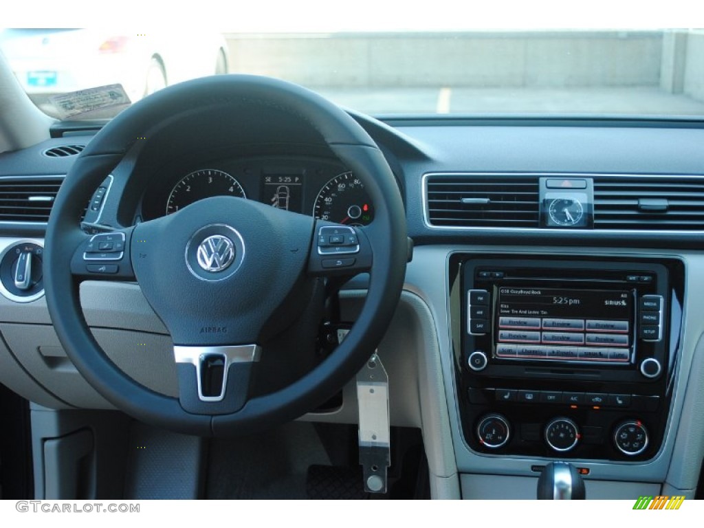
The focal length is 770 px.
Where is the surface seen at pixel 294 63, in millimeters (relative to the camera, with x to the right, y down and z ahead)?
(-230, -802, 3072)

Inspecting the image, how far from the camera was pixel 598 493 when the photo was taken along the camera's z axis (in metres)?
1.97

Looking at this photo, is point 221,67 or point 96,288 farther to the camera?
point 221,67

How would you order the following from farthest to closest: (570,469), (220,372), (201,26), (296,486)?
(296,486)
(201,26)
(570,469)
(220,372)

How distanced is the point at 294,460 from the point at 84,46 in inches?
59.9

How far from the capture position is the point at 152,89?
2637 mm

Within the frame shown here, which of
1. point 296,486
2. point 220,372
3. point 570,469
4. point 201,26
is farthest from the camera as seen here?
point 296,486

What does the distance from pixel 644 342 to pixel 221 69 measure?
184cm

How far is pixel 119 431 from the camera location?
261 cm

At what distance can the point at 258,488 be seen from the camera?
2.61m

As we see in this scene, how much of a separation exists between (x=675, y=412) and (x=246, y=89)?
4.18 feet

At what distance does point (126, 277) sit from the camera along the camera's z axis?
154cm

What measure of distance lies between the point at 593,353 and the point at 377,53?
4.93 ft

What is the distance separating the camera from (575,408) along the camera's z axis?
74.8 inches

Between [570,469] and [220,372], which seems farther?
[570,469]

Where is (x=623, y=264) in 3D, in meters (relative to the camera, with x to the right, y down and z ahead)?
(0.64, 0.00, 1.82)

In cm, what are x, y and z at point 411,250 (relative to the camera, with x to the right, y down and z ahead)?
(12, -3, 154)

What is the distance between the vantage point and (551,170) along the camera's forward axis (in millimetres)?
1879

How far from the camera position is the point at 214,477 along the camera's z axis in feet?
8.67

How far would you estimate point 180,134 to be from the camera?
72.5 inches

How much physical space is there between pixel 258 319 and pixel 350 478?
1295 mm

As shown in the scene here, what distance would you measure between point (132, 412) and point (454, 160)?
98 centimetres

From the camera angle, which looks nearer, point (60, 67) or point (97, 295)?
point (97, 295)
